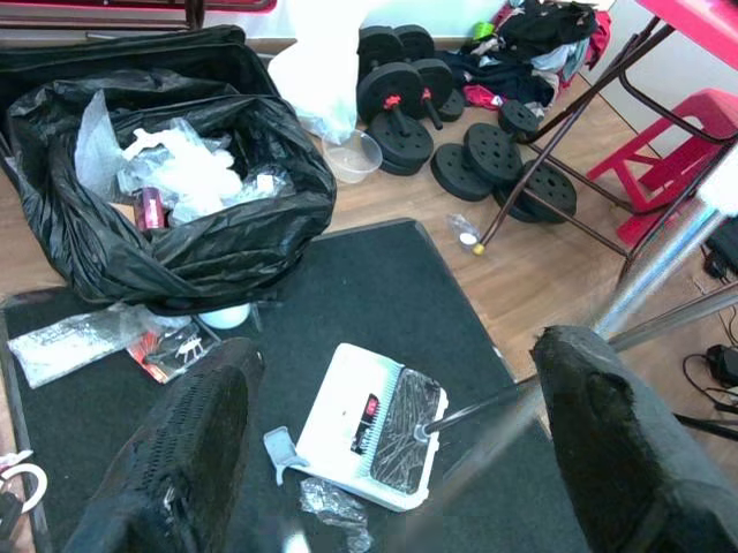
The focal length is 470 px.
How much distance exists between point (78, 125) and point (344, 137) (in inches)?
26.99

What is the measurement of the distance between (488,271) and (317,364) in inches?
22.76

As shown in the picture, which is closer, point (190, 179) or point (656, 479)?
point (656, 479)

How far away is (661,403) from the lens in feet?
0.24

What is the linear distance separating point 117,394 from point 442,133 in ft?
4.02

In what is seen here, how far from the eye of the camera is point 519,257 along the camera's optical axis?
135.6 centimetres

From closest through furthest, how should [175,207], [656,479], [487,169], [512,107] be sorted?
[656,479], [175,207], [487,169], [512,107]

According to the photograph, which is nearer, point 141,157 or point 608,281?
point 141,157

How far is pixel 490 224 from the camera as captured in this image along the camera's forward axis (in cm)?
138.8

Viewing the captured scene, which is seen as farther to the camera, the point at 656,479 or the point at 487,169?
the point at 487,169

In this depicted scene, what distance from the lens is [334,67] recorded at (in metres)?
1.21

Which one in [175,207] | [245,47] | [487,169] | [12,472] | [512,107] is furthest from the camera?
[512,107]

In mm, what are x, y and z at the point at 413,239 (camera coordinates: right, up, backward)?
(96, 86, -1206)

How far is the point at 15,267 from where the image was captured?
0.81 metres

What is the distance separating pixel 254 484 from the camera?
76.9 cm

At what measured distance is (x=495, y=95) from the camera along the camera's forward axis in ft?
5.73

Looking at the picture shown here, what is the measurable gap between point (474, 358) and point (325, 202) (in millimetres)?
501

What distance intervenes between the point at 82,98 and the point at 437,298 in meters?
0.81

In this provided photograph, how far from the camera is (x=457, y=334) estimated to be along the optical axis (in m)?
1.09

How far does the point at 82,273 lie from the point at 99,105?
0.27m

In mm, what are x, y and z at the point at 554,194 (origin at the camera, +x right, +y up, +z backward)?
(550, 241, -1439)

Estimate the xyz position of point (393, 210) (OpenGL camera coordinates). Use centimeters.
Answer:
(4.7, 16.7, -125.8)

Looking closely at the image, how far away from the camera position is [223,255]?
2.634 ft
